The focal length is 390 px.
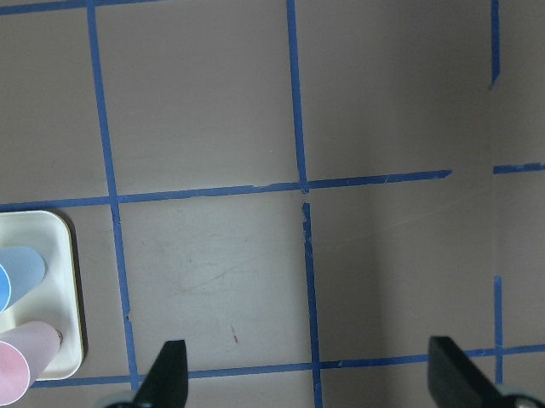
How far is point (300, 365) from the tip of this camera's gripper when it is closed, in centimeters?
39.2

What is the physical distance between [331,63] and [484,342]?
1.345 ft

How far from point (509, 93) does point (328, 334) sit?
1.239ft

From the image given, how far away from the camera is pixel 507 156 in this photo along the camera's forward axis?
49.2 centimetres

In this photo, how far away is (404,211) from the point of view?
0.50 metres

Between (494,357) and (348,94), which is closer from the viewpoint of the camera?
(348,94)

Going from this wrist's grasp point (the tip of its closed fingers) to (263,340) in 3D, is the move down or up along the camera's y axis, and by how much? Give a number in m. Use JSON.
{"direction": "down", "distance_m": 0.119}

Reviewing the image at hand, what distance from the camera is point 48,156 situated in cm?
49.2

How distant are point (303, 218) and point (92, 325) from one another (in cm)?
30.9

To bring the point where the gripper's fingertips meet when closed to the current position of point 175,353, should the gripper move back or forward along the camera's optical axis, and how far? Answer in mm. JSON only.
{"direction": "back", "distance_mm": 26}

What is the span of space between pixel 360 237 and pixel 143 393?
41.8 cm

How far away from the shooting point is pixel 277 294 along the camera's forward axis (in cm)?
51.1

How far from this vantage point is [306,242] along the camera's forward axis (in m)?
0.50

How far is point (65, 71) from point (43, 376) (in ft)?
1.29

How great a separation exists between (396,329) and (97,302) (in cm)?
39.0

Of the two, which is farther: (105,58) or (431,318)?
(431,318)

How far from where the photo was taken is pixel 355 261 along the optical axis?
506 mm

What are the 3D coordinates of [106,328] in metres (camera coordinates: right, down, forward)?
(-0.221, 0.161, 0.516)

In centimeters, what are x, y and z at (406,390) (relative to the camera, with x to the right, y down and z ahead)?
(17.5, 24.6, 52.4)

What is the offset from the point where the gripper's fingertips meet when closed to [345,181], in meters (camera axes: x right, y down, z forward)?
(0.076, -0.088, 0.335)

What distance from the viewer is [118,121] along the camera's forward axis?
488mm

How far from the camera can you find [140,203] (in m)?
0.50

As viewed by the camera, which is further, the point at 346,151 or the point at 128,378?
the point at 128,378

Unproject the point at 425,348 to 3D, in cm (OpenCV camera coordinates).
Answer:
(19.7, 18.7, 51.8)

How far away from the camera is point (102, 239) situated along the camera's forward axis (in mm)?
504
